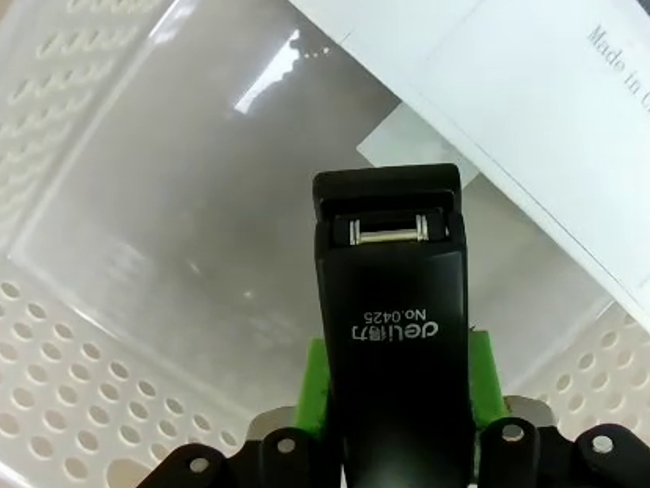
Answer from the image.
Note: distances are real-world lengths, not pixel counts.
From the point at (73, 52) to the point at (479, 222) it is 5.4 inches.
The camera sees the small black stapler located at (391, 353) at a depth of 4.2 inches.
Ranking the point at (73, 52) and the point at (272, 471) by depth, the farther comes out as the point at (73, 52).
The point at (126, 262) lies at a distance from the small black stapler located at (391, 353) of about 4.7 inches.
